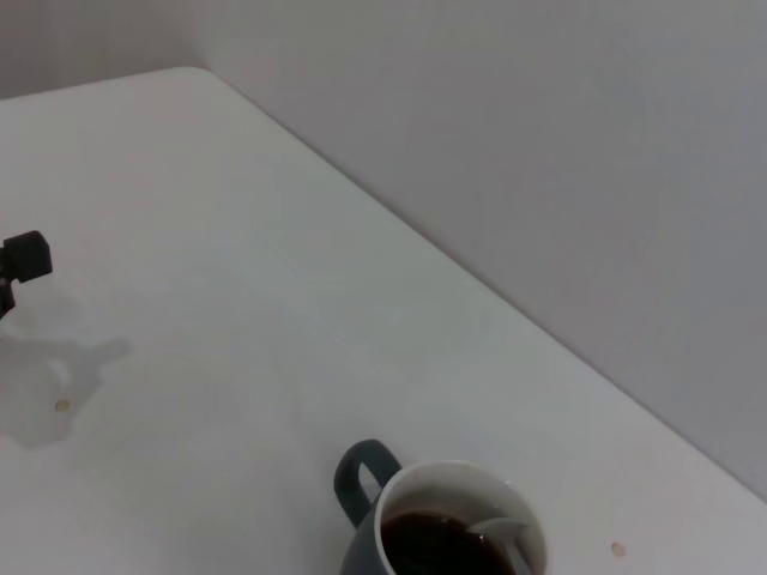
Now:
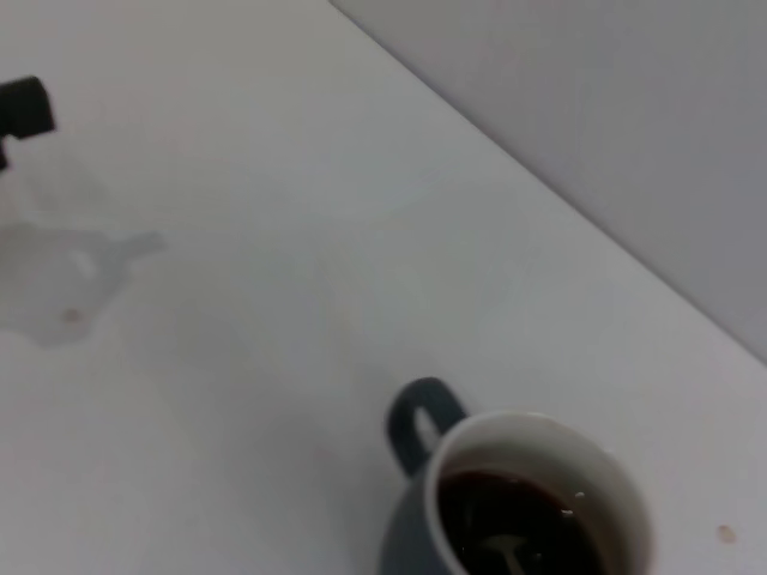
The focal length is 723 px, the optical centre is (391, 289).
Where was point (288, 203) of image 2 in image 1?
[237, 301]
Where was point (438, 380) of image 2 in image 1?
[377, 441]
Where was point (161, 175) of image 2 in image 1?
[124, 286]
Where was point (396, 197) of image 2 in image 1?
[329, 289]
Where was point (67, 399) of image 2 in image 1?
[62, 488]
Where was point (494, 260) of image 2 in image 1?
[416, 337]
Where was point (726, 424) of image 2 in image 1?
[613, 459]
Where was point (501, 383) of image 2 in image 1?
[429, 442]
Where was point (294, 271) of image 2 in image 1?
[247, 360]
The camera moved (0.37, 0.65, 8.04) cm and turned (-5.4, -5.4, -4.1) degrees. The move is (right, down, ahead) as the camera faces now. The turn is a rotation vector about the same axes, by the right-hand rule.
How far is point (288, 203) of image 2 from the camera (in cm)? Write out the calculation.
In image 1: (237, 301)
Lens distortion: small
Without the rotation = (237, 301) rotated by (5.4, 5.4, 4.1) degrees = (309, 225)
Parallax in y = 225 - 203 = 22 px
Pixels from centre = 225 - 289 = -64 px
Depth = (focal length * move down - pixels from centre * move ahead) / parallax = (723 * 0.65 - (-64) * 8.04) / 22 = (469.95 - (-514.56)) / 22 = 984.51 / 22 = 44.8 cm
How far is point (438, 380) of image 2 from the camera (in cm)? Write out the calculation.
In image 1: (377, 441)
Lens distortion: small
Without the rotation = (377, 441) rotated by (5.4, 5.4, 4.1) degrees = (437, 372)
Parallax in y = 372 - 380 = -8 px, too small to triangulate
Estimated depth ~ 36.6 cm
